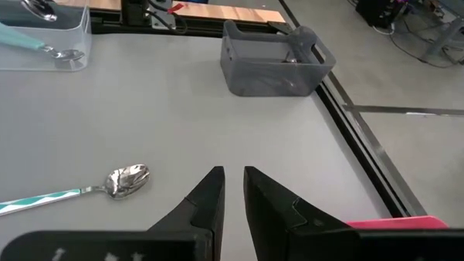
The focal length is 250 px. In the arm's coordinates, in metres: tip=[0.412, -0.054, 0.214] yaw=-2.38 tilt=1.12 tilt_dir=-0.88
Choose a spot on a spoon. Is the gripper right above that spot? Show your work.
Spoon: pixel (128, 177)
Going straight down, the gripper lands: below the image
Offset right in the image ≈ -0.090 m
Offset up in the image ≈ 0.111 m
Image right, in the arm's axes = (cos(yaw), sin(yaw)) = (cos(-2.38), sin(-2.38)) = (-0.724, -0.690)
Image up, in the arm's axes = (-sin(yaw), cos(yaw)) = (0.690, -0.724)
Move = offset right × image right + offset up × image up = -0.090 × (-0.724, -0.690) + 0.111 × (0.690, -0.724) = (0.142, -0.018) m
Target = tip + move = (0.412, -0.054) + (0.142, -0.018) = (0.554, -0.072) m
Distance to move = √(0.142² + (-0.018)²) = 0.143 m
Lined up (within 0.02 m)? 0.143 ≥ 0.02, so no
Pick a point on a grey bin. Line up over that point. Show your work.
Grey bin: pixel (272, 68)
Going straight down, the gripper lands: below the image
Offset right in the image ≈ 0.110 m
Offset up in the image ≈ 0.317 m
Image right, in the arm's axes = (cos(yaw), sin(yaw)) = (cos(-2.38), sin(-2.38)) = (-0.724, -0.690)
Image up, in the arm's axes = (-sin(yaw), cos(yaw)) = (0.690, -0.724)
Move = offset right × image right + offset up × image up = 0.110 × (-0.724, -0.690) + 0.317 × (0.690, -0.724) = (0.139, -0.305) m
Target = tip + move = (0.412, -0.054) + (0.139, -0.305) = (0.551, -0.359) m
Distance to move = √(0.139² + (-0.305)²) = 0.335 m
Lined up before the move (within 0.02 m)? 0.335 ≥ 0.02, so no
